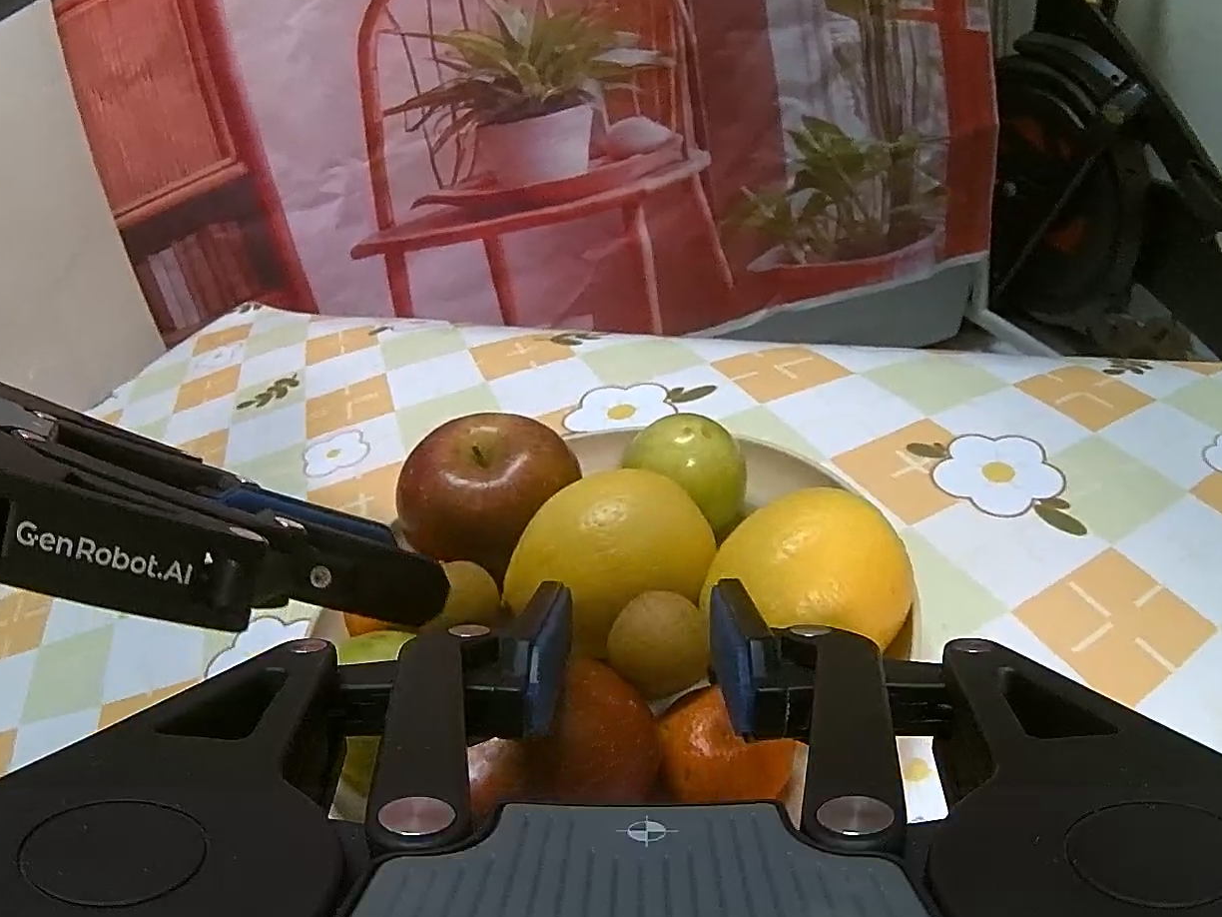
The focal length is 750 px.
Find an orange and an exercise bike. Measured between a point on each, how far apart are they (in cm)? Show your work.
Orange: pixel (819, 555), depth ≈ 18.7 cm
Exercise bike: pixel (1084, 222), depth ≈ 100.8 cm
Offset across the image ≈ 75.6 cm
Depth offset = 100.8 - 18.7 = 82.1 cm
Total distance = sqrt(offset across the image^2 + depth offset^2) = sqrt(75.6^2 + 82.1^2) = 111.6 cm
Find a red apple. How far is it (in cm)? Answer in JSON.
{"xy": [480, 474], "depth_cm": 24.0}
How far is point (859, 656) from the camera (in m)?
0.089
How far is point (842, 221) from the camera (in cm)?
103.2
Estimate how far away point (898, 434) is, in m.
0.315
